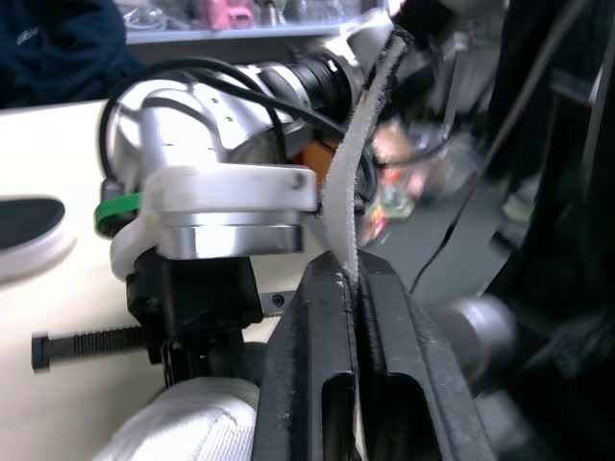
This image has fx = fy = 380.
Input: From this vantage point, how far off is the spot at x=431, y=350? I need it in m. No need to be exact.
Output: Relative to the camera, the spot at x=431, y=350 sits at a depth of 0.07 m.
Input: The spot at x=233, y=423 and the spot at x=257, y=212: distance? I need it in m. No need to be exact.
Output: The straight-line distance between the spot at x=233, y=423 and the spot at x=257, y=212 is 0.07 m.
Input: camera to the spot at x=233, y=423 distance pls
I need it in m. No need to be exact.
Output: The range from the camera to the spot at x=233, y=423 is 0.12 m.
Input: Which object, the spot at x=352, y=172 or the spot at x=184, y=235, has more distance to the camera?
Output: Of the spot at x=352, y=172 and the spot at x=184, y=235, the one sitting further away is the spot at x=184, y=235.
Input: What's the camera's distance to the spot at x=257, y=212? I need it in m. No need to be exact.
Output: The estimated depth of the spot at x=257, y=212 from the camera is 0.12 m.
